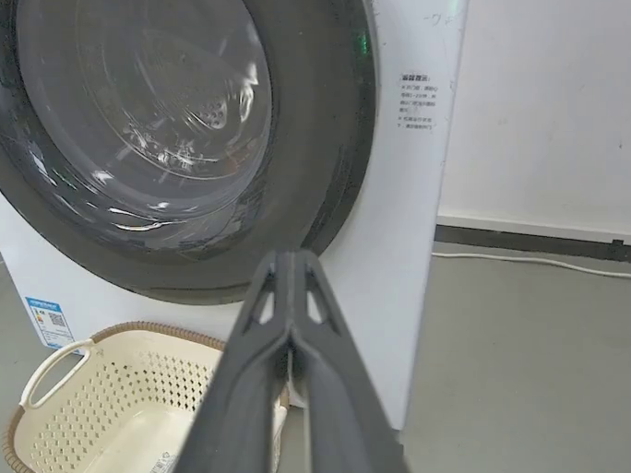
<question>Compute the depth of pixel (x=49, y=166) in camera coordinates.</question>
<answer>It's about 510 mm away.</answer>
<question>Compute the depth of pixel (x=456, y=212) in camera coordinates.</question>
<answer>It's about 1010 mm away.</answer>
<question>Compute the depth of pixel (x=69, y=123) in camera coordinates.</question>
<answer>It's about 521 mm away.</answer>
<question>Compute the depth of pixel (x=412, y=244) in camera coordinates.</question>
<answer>It's about 460 mm away.</answer>
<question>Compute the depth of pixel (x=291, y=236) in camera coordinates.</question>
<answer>It's about 439 mm away.</answer>
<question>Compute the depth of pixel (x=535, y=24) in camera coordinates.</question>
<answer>It's about 791 mm away.</answer>
